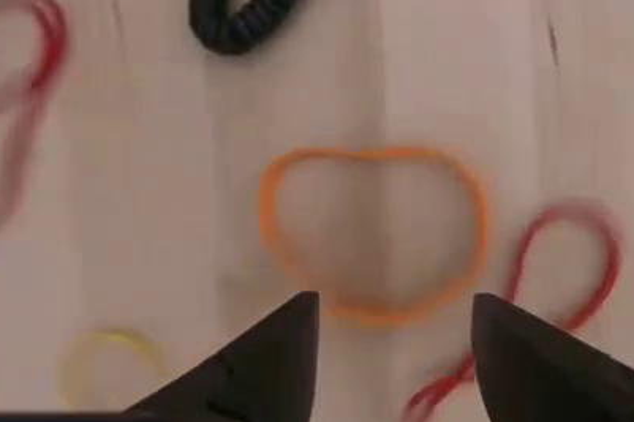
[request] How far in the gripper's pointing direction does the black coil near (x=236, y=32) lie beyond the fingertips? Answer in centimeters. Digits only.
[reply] 5.7
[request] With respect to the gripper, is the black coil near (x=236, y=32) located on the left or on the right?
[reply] left
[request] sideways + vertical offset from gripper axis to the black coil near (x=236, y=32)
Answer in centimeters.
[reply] 4.4 to the left / 5.6 up
